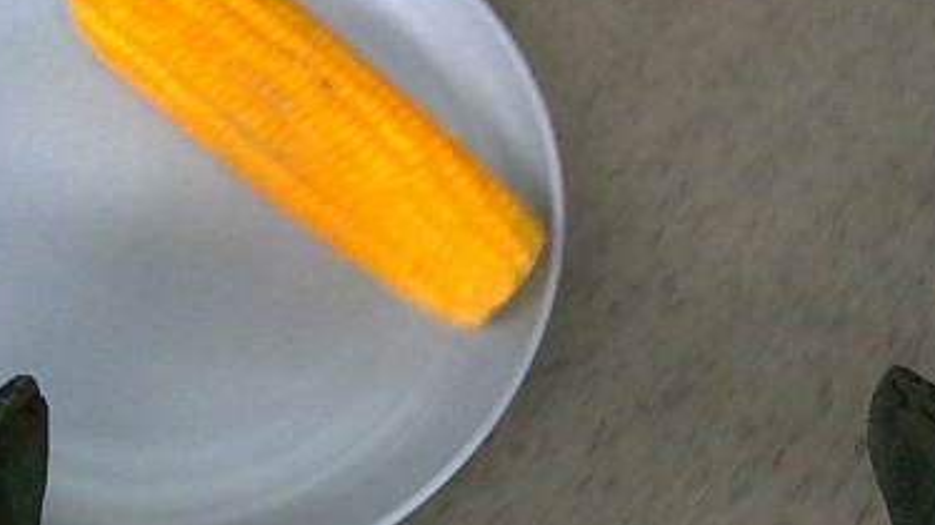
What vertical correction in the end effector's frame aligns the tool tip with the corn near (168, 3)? 2.5 centimeters down
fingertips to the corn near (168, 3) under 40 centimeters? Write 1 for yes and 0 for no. 1
